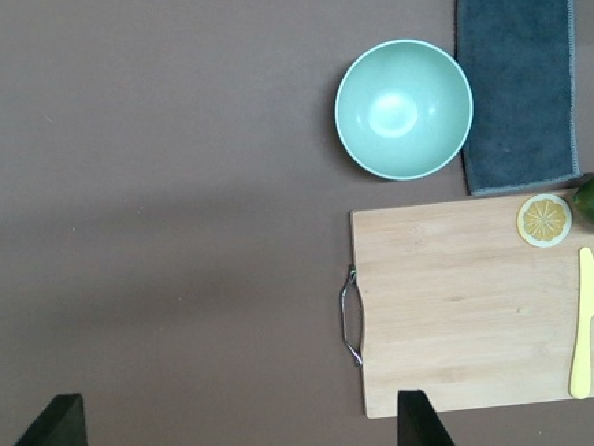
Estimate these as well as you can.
What distance is there between the surface at (4, 337) and the surface at (429, 37)? In metres, please. A rough figure will do.
0.56 metres.
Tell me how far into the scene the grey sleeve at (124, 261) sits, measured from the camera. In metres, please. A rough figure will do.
Not in view.
